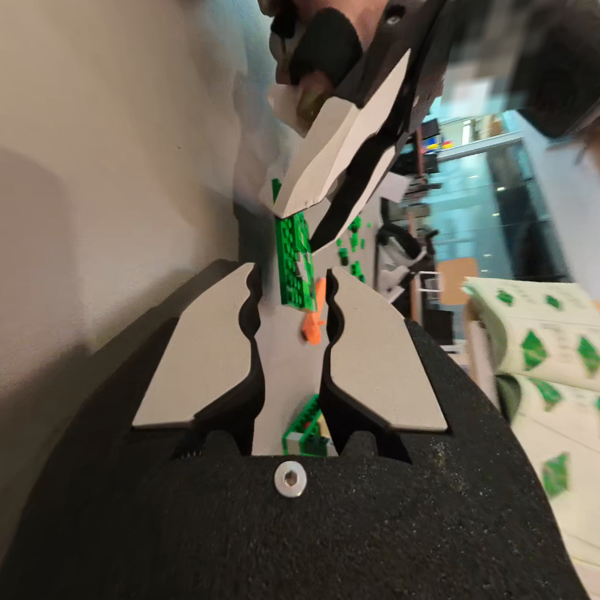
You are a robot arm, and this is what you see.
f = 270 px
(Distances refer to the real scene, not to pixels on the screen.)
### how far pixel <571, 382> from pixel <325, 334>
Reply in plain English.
My estimate is 36.6 cm.

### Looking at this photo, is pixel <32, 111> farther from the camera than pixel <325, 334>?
no

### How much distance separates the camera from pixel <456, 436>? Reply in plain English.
About 6.2 cm.

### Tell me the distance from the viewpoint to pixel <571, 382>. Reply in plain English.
Its depth is about 38.7 cm.

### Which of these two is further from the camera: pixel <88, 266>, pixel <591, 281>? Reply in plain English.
Pixel <591, 281> is the farther one.

